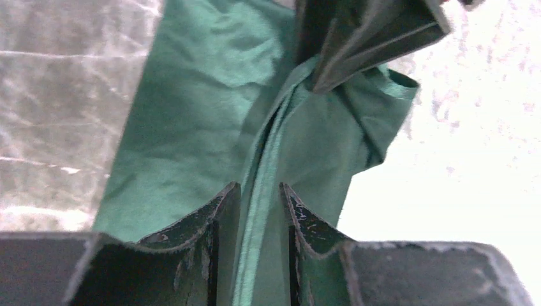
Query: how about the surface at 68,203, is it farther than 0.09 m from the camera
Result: Yes.
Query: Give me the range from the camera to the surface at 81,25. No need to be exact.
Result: 0.18 m.
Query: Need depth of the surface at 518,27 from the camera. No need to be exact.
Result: 0.21 m.
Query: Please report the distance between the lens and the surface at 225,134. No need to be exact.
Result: 0.20 m.
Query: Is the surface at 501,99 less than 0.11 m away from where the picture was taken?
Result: No.
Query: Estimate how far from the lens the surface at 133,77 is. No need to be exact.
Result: 0.19 m.
